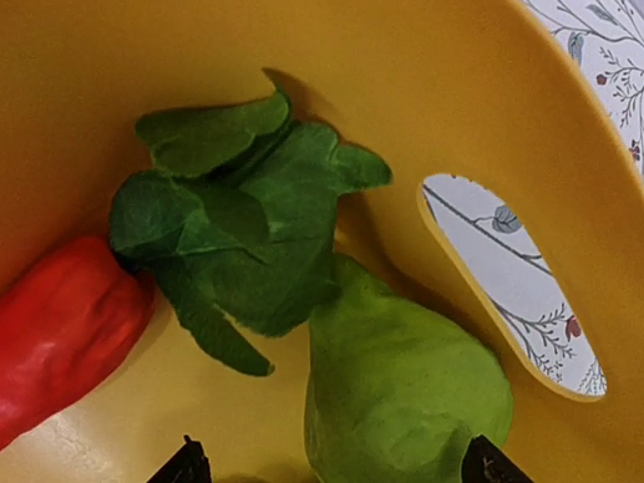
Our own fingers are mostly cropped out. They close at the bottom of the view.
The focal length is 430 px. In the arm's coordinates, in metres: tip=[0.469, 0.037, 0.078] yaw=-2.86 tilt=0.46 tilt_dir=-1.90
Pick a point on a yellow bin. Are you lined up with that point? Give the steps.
Yellow bin: at (400, 46)
Spot straight below the gripper: (315, 426)
Offset right in the image ≈ 0.004 m
Offset up in the image ≈ 0.083 m
Image right, in the arm's axes = (cos(yaw), sin(yaw)) = (cos(-2.86), sin(-2.86)) = (-0.961, -0.278)
Image up, in the arm's axes = (-sin(yaw), cos(yaw)) = (0.278, -0.961)
Move = offset right * image right + offset up * image up = 0.004 * (-0.961, -0.278) + 0.083 * (0.278, -0.961) = (0.019, -0.081) m
Target = tip + move = (0.469, 0.037) + (0.019, -0.081) = (0.488, -0.044) m
Length of the move = sqrt(0.019^2 + (-0.081)^2) = 0.083 m
Lined up (within 0.02 m)? 0.083 >= 0.02, so no
